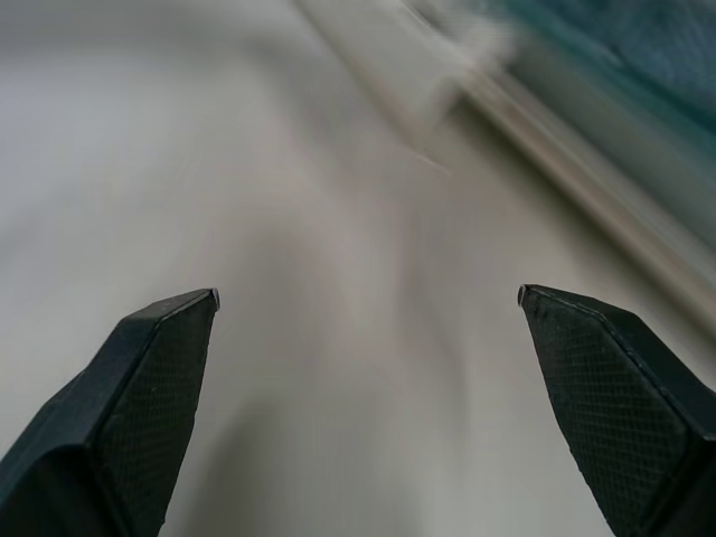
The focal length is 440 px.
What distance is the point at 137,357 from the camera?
0.216 ft

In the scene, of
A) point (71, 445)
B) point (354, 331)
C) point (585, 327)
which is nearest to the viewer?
point (71, 445)

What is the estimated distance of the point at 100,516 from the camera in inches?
2.37

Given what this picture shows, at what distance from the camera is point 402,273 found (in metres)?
0.187

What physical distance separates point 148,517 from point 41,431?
2.2 cm

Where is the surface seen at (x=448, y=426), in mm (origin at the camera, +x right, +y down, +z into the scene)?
(31, 51, 141)

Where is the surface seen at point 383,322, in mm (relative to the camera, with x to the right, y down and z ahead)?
(12, 20, 165)

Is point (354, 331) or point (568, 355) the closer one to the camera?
point (568, 355)

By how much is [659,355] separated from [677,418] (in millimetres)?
11

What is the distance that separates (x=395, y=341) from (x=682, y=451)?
0.107 m

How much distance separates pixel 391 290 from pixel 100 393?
128 millimetres

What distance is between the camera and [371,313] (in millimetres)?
167

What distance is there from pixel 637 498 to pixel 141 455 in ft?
0.241

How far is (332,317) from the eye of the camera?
0.159 m

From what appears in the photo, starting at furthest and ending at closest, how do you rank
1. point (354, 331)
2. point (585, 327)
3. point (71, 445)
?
point (354, 331), point (585, 327), point (71, 445)

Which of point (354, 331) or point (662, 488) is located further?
point (354, 331)

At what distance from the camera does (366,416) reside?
0.134m

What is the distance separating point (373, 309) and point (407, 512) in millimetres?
72

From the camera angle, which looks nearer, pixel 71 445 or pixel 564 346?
pixel 71 445

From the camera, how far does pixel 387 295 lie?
17.5 centimetres

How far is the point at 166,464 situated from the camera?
0.240ft

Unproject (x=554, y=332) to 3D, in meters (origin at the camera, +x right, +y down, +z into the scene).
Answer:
(0.040, 0.013, 0.087)

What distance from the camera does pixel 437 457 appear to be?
133mm
